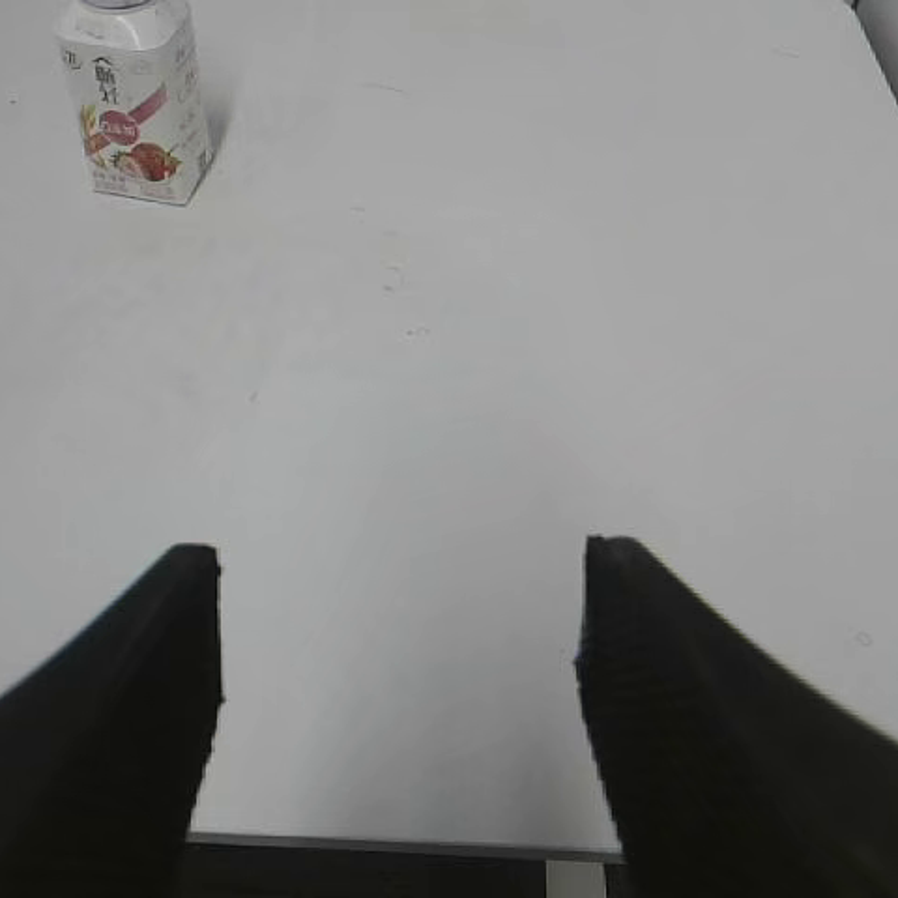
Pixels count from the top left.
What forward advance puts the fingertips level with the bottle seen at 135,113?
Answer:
Roughly 37.8 cm.
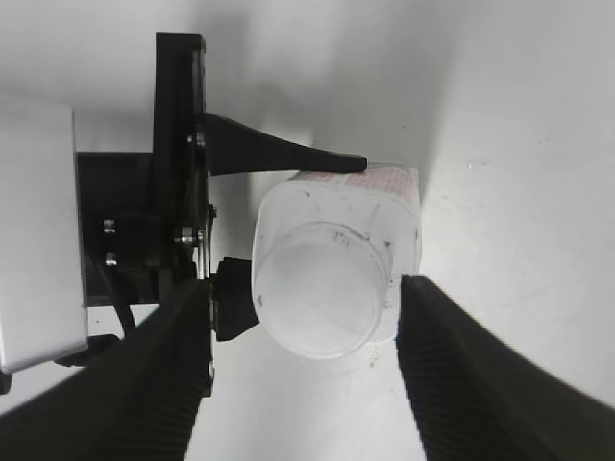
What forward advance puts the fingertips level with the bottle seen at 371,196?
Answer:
Roughly 5.1 cm.
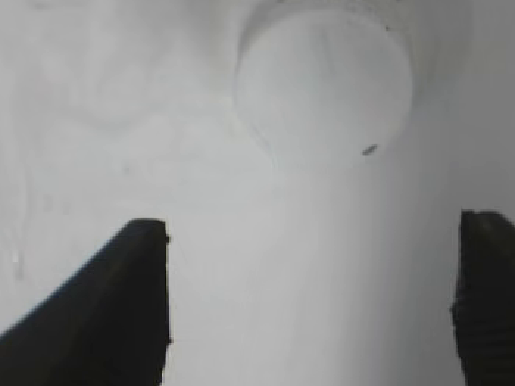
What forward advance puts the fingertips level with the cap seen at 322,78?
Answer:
Roughly 4.9 cm.
